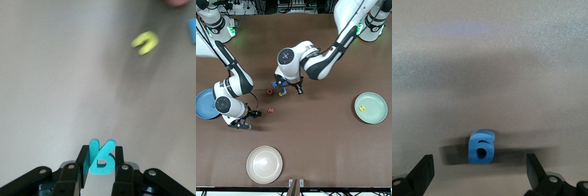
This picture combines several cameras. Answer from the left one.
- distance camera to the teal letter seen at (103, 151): 14.4 centimeters
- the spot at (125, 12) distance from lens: 20.8 centimeters
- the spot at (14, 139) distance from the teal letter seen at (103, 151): 20.5 centimeters
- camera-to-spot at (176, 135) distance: 24.7 centimeters
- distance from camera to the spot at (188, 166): 26.0 centimeters
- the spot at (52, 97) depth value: 25.4 centimeters
